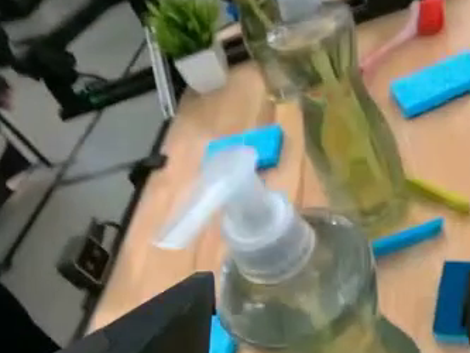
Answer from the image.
(1) The bottle at (298, 305): how far in front of the fingers, along the direction the hand points? A rough figure will do. Write numbers in words.
Solution: Three centimetres
(2) How should the TCP move vertically in its camera image, up or down, to point straight at the bottle at (298, 305)?
Solution: Down
